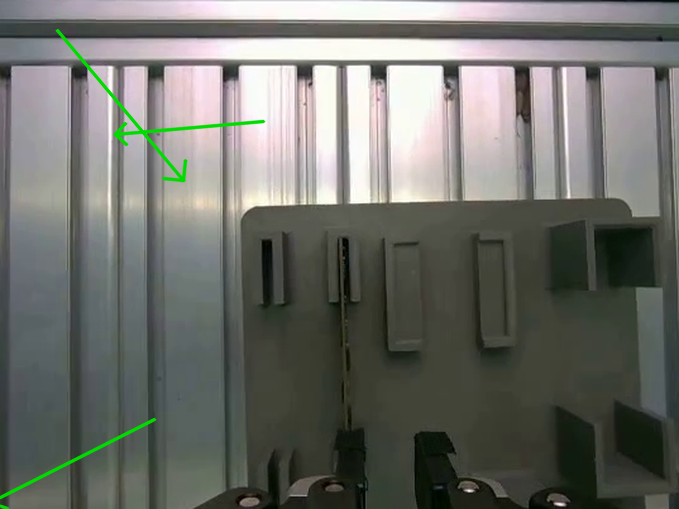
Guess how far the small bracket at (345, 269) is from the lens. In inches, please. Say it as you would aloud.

ten inches

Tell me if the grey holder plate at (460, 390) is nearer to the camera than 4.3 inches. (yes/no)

no

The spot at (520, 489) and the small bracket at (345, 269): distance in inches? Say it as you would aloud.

five inches

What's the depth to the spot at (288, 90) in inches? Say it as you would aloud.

eleven inches

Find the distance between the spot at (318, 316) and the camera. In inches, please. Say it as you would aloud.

ten inches

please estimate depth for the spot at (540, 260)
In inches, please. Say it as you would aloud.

ten inches

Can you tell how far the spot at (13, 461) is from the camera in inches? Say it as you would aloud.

ten inches

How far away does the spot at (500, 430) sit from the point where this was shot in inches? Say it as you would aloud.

ten inches

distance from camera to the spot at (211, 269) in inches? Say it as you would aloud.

ten inches

